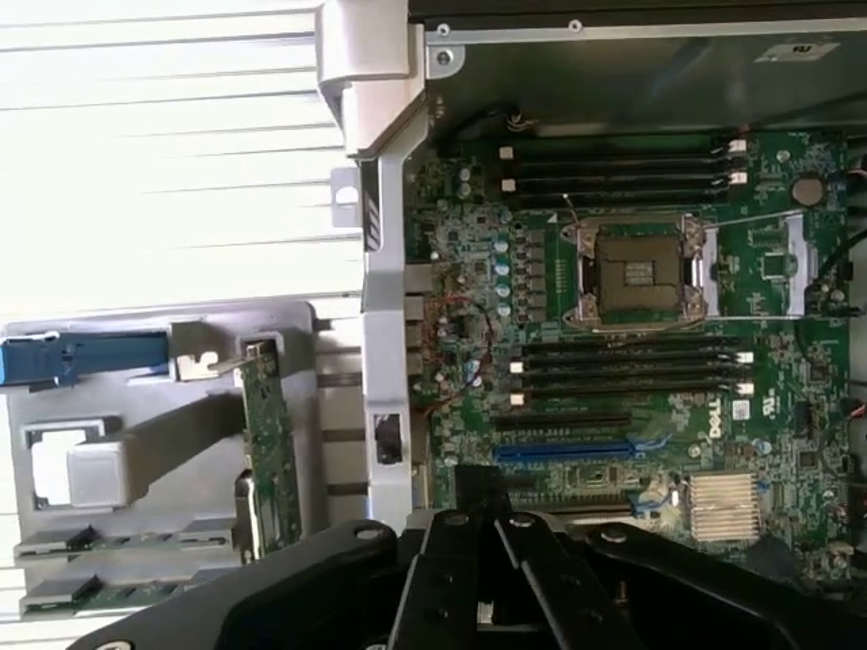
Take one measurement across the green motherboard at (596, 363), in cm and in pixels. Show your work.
Real size ≈ 29.2 cm
Opposite edges: (421, 366), (848, 359)
Size in pixels = √((848 - 421)² + (366 - 359)²) = 427 px
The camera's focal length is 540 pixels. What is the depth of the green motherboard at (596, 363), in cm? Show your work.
Distance from the camera = focal length × real size / size in pixels = 540 × 29.2 / 427 = 36.9 cm
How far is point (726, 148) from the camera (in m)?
0.341
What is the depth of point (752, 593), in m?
0.085
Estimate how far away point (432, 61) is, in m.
0.205
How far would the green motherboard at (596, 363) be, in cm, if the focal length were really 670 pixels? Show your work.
Distance from the camera = focal length × real size / size in pixels = 670 × 29.2 / 427 = 45.8 cm
